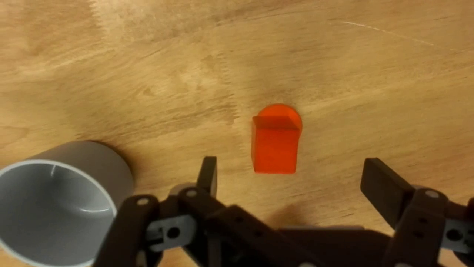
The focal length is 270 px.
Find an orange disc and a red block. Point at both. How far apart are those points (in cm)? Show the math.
Orange disc: pixel (279, 111), depth ≈ 20.7 cm
Red block: pixel (276, 152), depth ≈ 17.8 cm
Gap in the image plane ≈ 3.0 cm
Depth gap = 20.7 − 17.8 = 2.9 cm
Total distance = √(gap in the image plane² + depth gap²) = √(3.0² + 2.9²) = 4.2 cm
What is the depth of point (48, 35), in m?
0.201
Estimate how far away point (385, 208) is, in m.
0.136
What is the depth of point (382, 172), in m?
0.138
